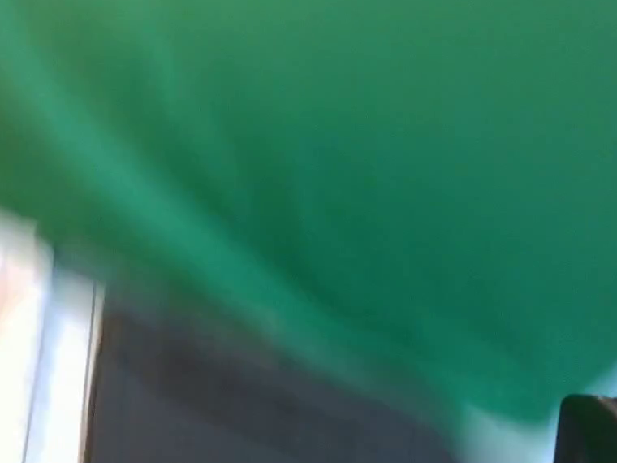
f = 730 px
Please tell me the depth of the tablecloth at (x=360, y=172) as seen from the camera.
Around 616 mm

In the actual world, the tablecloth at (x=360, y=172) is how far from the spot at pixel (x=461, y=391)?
Around 309 mm

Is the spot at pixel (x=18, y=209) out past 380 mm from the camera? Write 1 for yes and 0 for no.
1

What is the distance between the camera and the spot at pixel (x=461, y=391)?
Around 788 mm

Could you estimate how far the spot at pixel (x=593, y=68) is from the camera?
Around 579 mm

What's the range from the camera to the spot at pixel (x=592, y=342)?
Around 757 mm

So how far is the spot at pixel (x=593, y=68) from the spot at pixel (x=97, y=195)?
Around 415 mm

